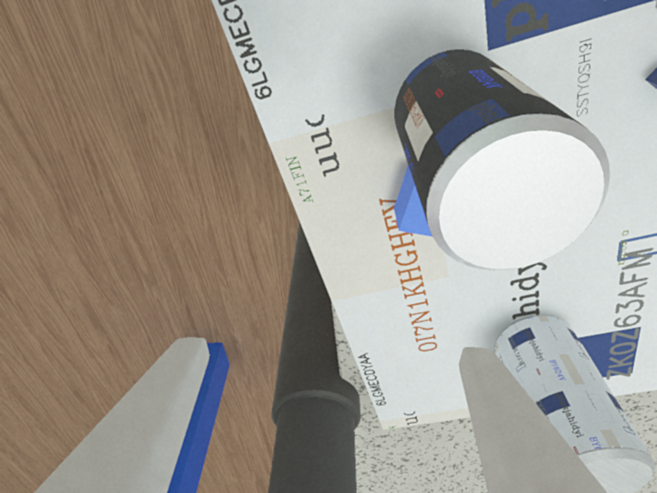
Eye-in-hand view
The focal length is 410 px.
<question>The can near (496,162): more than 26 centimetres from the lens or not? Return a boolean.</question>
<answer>False</answer>
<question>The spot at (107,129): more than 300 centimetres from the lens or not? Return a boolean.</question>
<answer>False</answer>
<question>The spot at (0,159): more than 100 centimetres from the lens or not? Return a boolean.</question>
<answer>True</answer>
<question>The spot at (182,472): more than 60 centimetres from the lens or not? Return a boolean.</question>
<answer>True</answer>
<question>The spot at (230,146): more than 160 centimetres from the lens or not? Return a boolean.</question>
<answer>False</answer>
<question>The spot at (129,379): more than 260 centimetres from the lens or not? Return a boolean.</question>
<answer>False</answer>
